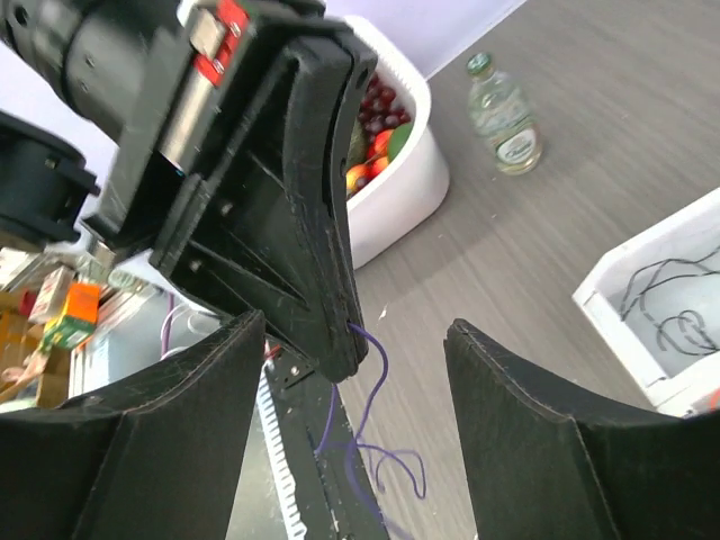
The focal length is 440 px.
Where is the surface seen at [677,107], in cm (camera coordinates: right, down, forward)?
(35.2, -18.1, 48.6)

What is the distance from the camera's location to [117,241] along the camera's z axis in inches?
5.59

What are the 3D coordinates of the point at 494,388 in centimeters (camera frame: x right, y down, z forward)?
(2.9, 2.6, 9.6)

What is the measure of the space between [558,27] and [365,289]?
1.514 feet

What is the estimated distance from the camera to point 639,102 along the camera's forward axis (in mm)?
512

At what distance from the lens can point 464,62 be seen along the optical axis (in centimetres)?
68.9

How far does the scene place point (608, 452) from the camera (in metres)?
0.053

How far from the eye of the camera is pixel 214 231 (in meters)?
0.155

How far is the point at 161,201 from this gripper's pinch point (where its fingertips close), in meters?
0.080

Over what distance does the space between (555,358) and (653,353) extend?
0.086m

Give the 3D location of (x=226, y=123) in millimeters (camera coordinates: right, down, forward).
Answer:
(-37, -40, 120)

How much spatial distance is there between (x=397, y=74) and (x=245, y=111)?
1.539 ft

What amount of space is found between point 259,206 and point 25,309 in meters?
2.889

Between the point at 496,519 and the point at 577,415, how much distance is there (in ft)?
0.139

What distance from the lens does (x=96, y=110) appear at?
0.140 m

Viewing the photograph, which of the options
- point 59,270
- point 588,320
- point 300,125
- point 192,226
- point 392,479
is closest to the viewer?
point 300,125

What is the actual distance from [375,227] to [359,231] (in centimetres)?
2.3

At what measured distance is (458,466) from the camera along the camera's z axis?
45.9 centimetres

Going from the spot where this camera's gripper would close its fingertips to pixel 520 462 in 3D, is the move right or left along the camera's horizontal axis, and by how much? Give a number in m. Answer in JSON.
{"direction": "right", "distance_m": 0.032}

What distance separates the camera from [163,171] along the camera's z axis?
0.468ft

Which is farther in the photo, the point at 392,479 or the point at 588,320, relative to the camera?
the point at 392,479

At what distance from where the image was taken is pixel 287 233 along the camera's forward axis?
0.151m

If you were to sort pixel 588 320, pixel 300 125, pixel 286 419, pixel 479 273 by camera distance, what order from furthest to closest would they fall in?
pixel 286 419 > pixel 479 273 > pixel 588 320 > pixel 300 125

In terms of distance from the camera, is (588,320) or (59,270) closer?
(588,320)

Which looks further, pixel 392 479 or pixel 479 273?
pixel 479 273

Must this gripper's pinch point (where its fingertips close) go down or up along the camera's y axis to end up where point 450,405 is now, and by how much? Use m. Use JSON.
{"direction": "down", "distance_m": 0.133}

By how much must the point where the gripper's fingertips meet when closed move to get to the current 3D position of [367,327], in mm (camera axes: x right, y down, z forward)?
(10, 60, 438)
